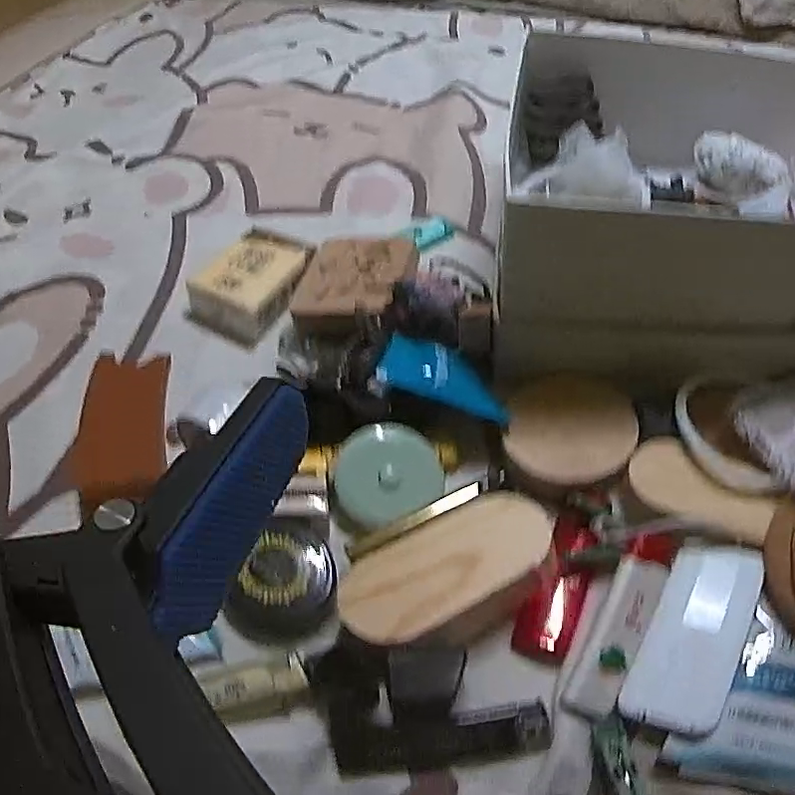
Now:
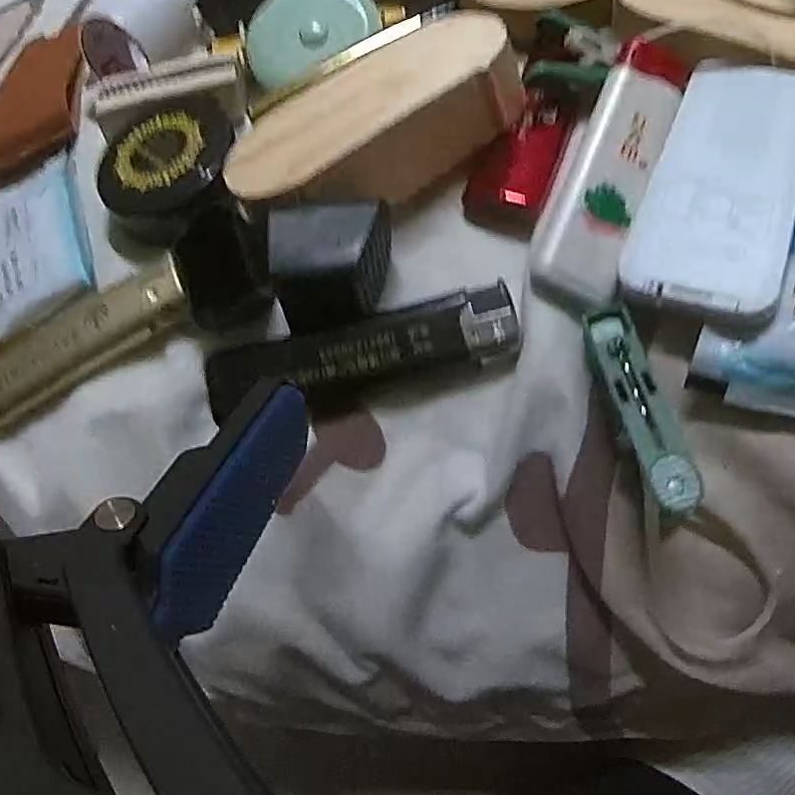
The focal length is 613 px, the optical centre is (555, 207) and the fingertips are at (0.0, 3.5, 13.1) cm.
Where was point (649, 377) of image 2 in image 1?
[633, 764]
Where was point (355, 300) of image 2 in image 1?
[444, 711]
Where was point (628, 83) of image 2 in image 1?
[633, 571]
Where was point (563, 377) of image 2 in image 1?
[577, 757]
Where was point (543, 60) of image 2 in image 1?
[570, 529]
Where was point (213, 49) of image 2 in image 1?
[303, 465]
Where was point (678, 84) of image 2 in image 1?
[668, 564]
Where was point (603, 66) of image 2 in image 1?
[616, 548]
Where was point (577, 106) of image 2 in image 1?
[594, 573]
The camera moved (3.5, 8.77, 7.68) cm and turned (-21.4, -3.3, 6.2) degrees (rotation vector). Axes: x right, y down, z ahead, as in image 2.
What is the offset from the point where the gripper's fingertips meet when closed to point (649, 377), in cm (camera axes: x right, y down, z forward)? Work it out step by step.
Same point in image 1: (633, 764)
Lens distortion: too large to triangulate
Depth ≈ 12.6 cm
Right of the camera = (x - centre x) × depth / focal length = (649 - 555) × 12.6 / 613 = 1.9 cm
Down from the camera = (y - centre y) × depth / focal length = (377 - 207) × 12.6 / 613 = 3.5 cm
Offset = (right, down, depth) - fingertips = (1.9, 3.5, 12.6) - (0.0, 3.5, 13.1) = (1.9, 0.0, -0.5) cm
Would closing now pinch that exact spot? maybe
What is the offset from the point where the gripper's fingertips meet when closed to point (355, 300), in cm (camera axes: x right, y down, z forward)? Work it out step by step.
Same point in image 1: (444, 711)
Lens distortion: large, but it has little effect on this depth
Without the rotation = (444, 711) rotated by (21.4, 3.3, -6.2) degrees = (531, 410)
Parallax in x = 531 - 355 = 176 px
Pixels from centre = 531 - 555 = -24 px
Depth = (focal length × move right - pixels from centre × move ahead) / parallax = (613 × 3.5 - (-24) × 7.68) / 176 = (2145.5 - (-184.32)) / 176 = 2329.82 / 176 = 13.2 cm
Right of the camera ≈ -4.5 cm
Down from the camera ≈ 2.1 cm
Offset = (right, down, depth) - fingertips = (-4.5, 2.1, 13.2) - (0.0, 3.5, 13.1) = (-4.5, -1.4, 0.1) cm
Would closing now pinch that exact spot? maybe
